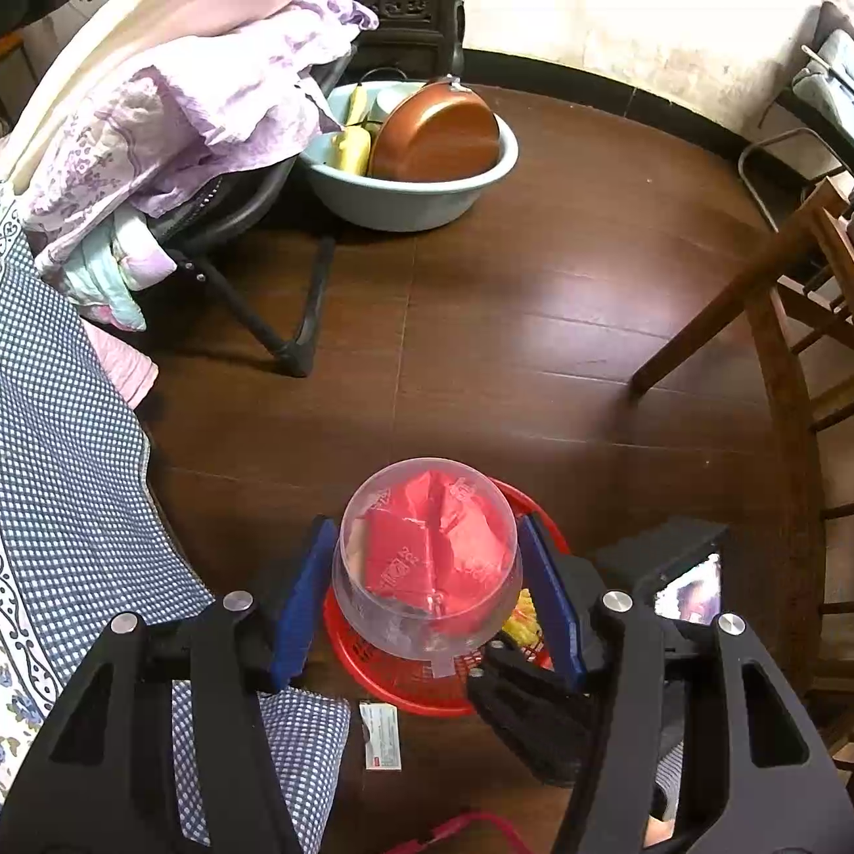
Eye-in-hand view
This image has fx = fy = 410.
Input: Who's farther from the camera here, the small paper slip at (x=379, y=716) or the red wrapper at (x=437, y=550)?
Output: The small paper slip is more distant.
Input: The red basket at (x=404, y=683) or the brown pan at (x=441, y=134): which one is farther away from the camera?
Output: Farther: the brown pan
Input: What's the minimum gripper opening that fits around the red wrapper at (x=437, y=550)? No need to be exact.
Output: I'd say 4 centimeters.
